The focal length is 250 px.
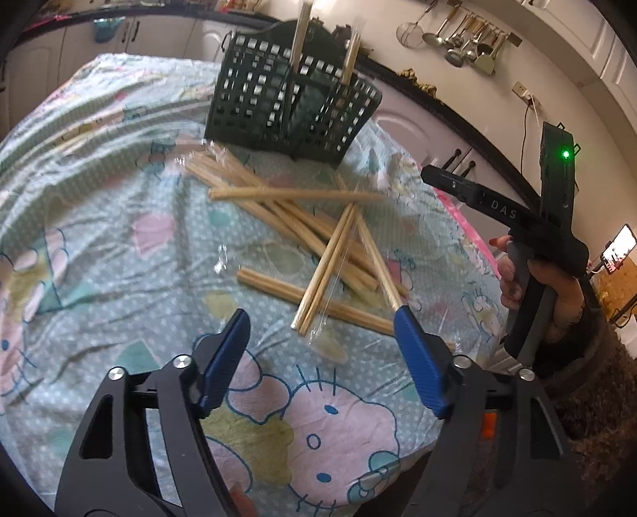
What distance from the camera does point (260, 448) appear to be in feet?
0.30

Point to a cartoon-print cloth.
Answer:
(99, 246)

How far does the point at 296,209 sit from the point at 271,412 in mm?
147

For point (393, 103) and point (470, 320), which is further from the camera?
point (393, 103)

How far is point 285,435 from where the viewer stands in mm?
101

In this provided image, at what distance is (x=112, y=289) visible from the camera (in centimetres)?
10.0

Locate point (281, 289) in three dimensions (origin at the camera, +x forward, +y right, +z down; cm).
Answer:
(15.3, -2.3, 1.9)

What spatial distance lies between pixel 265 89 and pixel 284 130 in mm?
58

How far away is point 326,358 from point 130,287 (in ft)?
0.40

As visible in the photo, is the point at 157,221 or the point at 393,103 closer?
the point at 157,221

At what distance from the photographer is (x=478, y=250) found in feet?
1.25

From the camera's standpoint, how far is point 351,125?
10.18 inches

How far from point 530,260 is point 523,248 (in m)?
0.01

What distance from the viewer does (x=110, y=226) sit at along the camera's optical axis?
0.388ft

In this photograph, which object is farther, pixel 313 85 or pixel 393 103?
pixel 393 103

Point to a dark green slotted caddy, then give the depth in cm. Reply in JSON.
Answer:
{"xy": [293, 93], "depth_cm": 20.7}

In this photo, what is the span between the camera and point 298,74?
7.38 inches

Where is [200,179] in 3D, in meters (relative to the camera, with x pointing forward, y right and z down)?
(0.182, -0.099, -0.065)

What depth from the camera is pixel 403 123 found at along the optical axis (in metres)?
0.68
